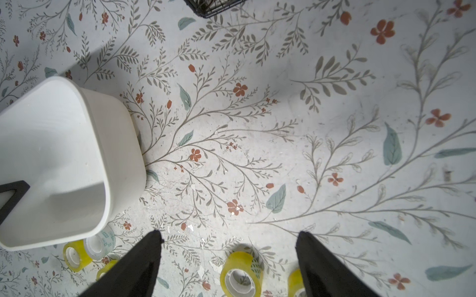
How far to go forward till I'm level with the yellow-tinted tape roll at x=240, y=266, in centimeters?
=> 4.9 cm
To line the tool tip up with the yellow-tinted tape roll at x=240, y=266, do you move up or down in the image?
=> down
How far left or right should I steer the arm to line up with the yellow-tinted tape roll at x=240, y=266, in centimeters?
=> 0.9 cm right
